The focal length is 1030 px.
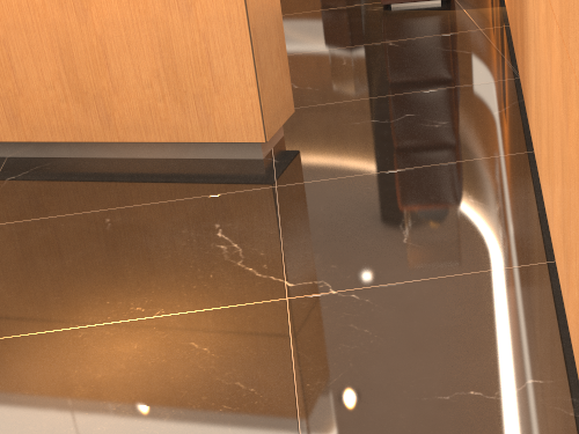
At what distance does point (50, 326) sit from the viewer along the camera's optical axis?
3592 mm

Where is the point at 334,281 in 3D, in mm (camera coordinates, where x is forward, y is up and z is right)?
(3622, -230, 158)

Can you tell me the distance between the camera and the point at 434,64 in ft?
18.9

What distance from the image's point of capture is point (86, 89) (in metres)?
4.85

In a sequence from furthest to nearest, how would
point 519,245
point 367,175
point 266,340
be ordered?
1. point 367,175
2. point 519,245
3. point 266,340

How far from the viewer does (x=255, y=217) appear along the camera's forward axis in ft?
13.8

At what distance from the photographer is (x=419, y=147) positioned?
184 inches

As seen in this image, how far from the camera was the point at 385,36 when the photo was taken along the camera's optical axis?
6.39 meters

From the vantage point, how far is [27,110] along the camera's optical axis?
5.01 meters

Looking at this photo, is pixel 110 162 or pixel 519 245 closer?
pixel 519 245

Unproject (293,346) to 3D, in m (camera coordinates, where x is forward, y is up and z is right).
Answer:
(3.27, -0.41, 0.01)

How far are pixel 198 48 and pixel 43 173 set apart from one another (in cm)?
103

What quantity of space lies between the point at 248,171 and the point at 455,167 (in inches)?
36.8

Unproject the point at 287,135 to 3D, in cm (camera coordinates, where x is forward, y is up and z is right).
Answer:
(501, 39, -1)

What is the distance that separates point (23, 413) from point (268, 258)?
1.12 m

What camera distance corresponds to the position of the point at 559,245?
10.3ft

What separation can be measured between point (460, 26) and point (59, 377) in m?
3.97

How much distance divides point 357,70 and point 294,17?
1.39m

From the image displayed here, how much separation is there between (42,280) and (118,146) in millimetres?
1227

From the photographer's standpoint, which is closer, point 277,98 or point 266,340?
point 266,340

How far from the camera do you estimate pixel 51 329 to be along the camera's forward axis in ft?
11.7

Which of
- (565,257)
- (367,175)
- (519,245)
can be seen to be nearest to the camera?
(565,257)

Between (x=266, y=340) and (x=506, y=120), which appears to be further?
(x=506, y=120)
